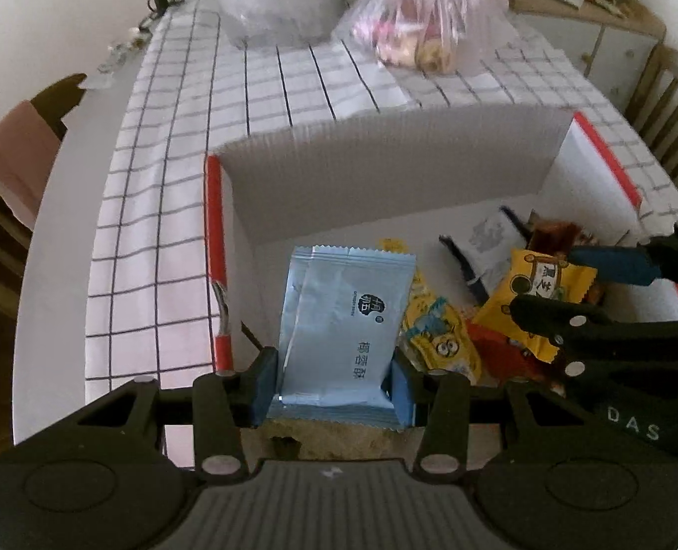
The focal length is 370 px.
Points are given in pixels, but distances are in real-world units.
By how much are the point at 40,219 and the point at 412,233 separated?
42.4 centimetres

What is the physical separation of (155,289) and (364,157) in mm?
201

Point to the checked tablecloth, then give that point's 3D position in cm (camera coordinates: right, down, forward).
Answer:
(176, 144), at (-18.1, -14.6, 37.2)

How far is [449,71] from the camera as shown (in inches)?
16.34

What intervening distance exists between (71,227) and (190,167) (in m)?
0.154

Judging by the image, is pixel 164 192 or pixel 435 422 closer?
pixel 435 422

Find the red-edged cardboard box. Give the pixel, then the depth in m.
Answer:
[216, 254], 0.182 m

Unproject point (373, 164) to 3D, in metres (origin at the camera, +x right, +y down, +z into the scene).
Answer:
(0.024, -0.078, 0.253)

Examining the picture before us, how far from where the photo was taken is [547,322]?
0.136m

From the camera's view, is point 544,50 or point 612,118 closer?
point 612,118

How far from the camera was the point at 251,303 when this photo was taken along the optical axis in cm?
23.8

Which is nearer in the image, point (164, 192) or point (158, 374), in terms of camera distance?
point (158, 374)

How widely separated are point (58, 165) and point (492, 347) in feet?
1.777

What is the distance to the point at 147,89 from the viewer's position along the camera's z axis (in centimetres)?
42.2

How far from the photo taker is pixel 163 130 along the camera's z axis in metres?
0.385

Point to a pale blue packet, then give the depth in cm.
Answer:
(343, 328), 13.8 cm

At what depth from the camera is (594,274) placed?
15.5 centimetres

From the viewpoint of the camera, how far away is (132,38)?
0.525 meters

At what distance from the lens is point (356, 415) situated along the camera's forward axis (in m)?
0.133

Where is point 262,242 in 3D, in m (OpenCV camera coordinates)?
(-0.062, -0.027, 0.299)
